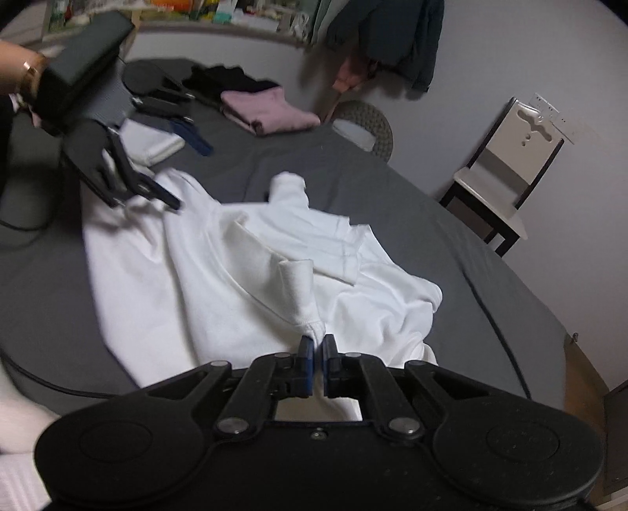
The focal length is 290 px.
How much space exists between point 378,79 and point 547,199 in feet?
3.901

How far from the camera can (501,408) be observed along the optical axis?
0.171ft

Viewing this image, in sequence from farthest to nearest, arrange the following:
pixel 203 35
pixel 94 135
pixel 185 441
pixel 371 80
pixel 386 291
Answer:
pixel 371 80 → pixel 203 35 → pixel 386 291 → pixel 94 135 → pixel 185 441

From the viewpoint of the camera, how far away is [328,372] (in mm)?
95

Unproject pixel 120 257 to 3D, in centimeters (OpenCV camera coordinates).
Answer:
(-17.7, -1.4, 21.8)

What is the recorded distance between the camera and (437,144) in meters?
1.463

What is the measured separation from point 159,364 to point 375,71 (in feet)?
5.491

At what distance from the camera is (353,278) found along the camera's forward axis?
0.883ft

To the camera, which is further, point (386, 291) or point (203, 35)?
point (203, 35)

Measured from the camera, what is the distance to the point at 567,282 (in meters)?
1.278

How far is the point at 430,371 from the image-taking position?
7.9cm

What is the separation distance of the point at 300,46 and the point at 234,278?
5.054 feet

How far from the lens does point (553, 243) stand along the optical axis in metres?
1.261

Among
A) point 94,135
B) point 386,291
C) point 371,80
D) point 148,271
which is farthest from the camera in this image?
point 371,80

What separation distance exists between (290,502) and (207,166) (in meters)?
0.411

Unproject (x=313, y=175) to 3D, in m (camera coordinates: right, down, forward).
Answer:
(-0.007, -0.151, 0.437)

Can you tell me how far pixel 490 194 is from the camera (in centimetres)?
116.3

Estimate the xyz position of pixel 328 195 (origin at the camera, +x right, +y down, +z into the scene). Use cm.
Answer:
(1.5, -11.2, 41.2)

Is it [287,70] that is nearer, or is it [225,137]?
[225,137]

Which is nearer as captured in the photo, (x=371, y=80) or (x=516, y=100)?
(x=516, y=100)

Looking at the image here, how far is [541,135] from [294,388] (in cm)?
167.2

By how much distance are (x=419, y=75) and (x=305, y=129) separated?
1.127 meters

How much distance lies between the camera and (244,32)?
88.3cm
